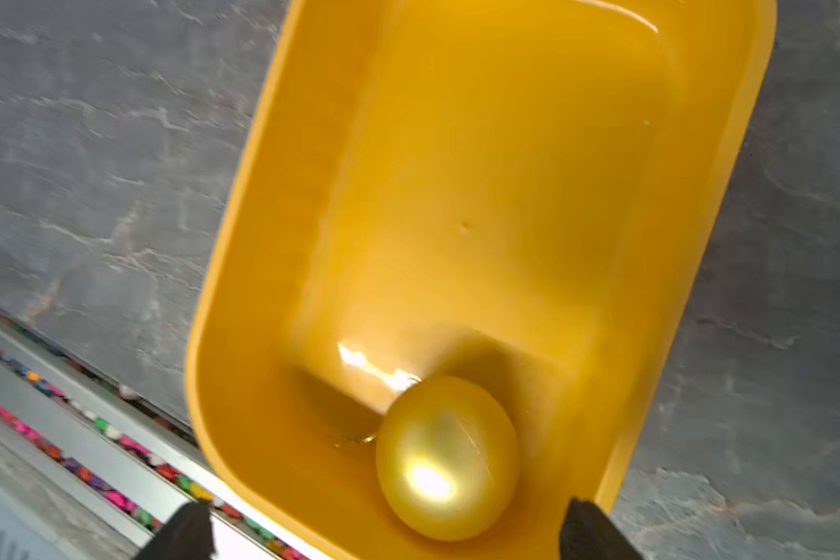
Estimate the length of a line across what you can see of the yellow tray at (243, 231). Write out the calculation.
Physical size ≈ 16.6 cm
Edge pixels: (247, 144), (690, 290)
Apparent size = √((690 - 247)² + (290 - 144)²) = 466 px
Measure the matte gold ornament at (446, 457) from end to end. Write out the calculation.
Physical size ≈ 5.7 cm
Edge pixels: (384, 416), (511, 501)
Apparent size = √((511 - 384)² + (501 - 416)²) = 153 px
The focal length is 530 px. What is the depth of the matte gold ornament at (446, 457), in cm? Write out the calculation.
Depth = focal length · physical size / apparent size = 530 · 5.7 / 153 = 19.7 cm
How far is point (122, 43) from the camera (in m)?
0.325
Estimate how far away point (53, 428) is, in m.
0.326
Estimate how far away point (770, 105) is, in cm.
22.0
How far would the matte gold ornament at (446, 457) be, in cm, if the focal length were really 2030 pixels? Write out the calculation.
Depth = focal length · physical size / apparent size = 2030 · 5.7 / 153 = 75.6 cm
